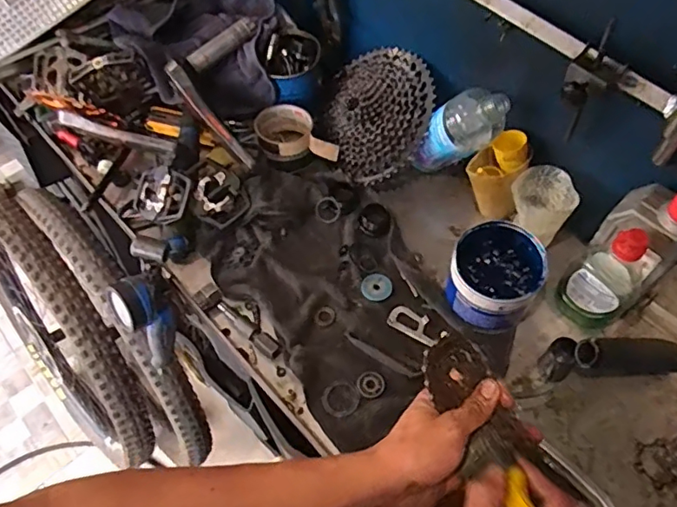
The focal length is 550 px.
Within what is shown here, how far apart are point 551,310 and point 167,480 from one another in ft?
1.549

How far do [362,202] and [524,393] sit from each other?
316 millimetres

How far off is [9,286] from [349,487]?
1.272 meters

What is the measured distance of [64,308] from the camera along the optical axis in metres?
0.957

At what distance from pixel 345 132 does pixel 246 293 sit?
257 mm

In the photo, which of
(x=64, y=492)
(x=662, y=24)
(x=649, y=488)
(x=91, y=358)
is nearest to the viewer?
(x=64, y=492)

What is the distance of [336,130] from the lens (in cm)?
77.4

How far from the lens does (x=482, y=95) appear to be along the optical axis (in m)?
0.636

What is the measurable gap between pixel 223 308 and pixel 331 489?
0.307 metres

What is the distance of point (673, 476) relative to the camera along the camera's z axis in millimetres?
550

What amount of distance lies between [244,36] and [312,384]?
1.642 ft

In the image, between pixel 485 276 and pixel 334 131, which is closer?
pixel 485 276

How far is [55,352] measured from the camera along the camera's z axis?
123.9 centimetres

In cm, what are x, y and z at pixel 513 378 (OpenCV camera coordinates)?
(19.8, 14.2, 61.5)

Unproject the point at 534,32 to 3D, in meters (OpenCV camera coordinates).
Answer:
(0.200, -0.225, 0.550)

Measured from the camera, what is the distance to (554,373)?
23.70 inches

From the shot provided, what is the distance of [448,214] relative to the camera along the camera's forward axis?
744mm

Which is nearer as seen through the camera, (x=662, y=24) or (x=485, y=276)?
(x=662, y=24)

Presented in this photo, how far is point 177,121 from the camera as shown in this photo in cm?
81.3

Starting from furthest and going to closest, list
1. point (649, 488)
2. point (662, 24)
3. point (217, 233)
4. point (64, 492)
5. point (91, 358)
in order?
point (91, 358)
point (217, 233)
point (649, 488)
point (662, 24)
point (64, 492)

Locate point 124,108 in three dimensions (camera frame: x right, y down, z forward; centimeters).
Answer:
(-33.7, -22.9, 87.1)

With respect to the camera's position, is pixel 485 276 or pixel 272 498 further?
pixel 485 276

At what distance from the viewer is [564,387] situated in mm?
610
